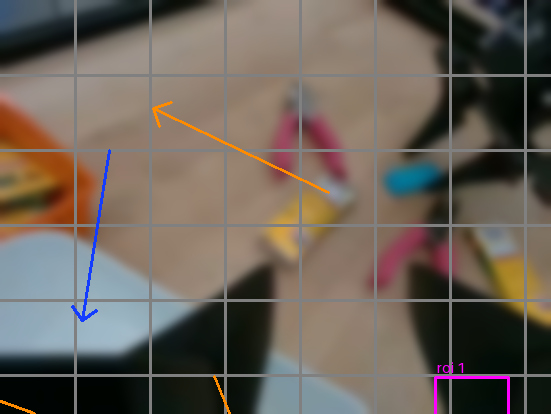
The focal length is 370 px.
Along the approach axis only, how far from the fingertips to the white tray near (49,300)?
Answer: The forward distance from the fingertips along the tool axis to the white tray near (49,300) is 0.091 meters.
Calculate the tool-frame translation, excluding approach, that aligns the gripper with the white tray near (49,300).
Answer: The sideways and vertical offset from the gripper's axis to the white tray near (49,300) is 0.163 meters left and 0.069 meters down.
